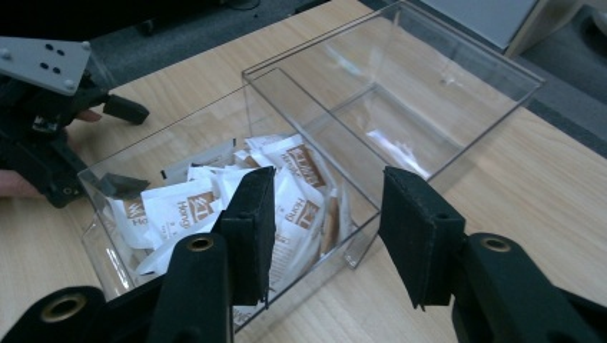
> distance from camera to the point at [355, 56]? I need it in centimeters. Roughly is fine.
Roughly 33 cm.
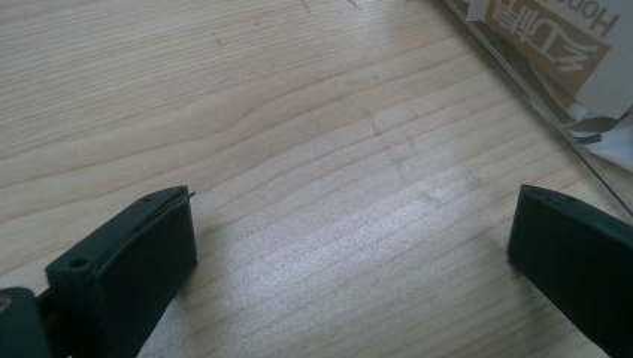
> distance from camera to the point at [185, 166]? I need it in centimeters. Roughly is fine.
Roughly 12 cm.
